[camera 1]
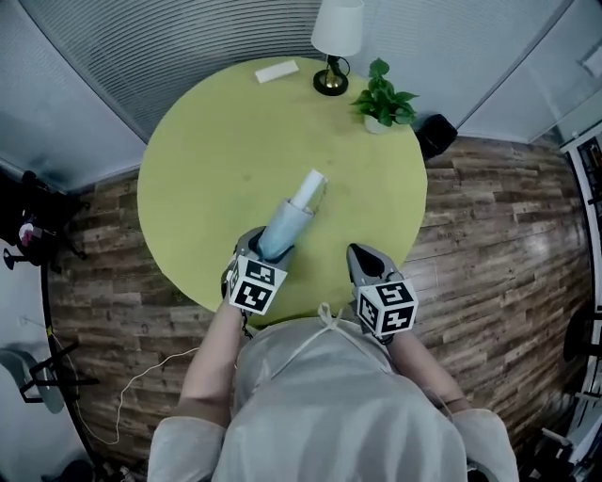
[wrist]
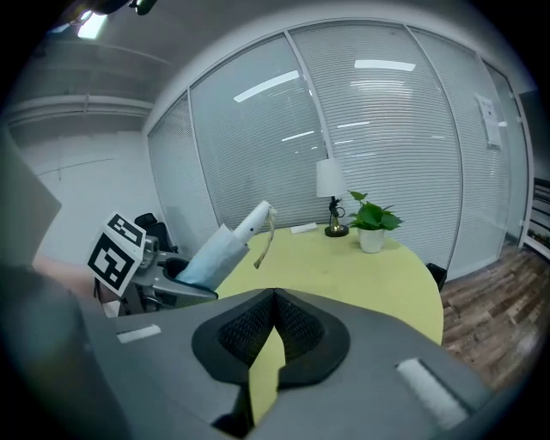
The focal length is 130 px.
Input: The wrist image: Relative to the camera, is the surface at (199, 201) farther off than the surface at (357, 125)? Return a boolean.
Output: true
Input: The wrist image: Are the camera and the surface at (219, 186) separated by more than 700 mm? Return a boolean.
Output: true
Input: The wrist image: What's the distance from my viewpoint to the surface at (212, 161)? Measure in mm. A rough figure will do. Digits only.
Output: 1047
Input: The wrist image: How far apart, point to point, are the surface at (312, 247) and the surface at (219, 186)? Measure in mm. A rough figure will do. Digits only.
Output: 960
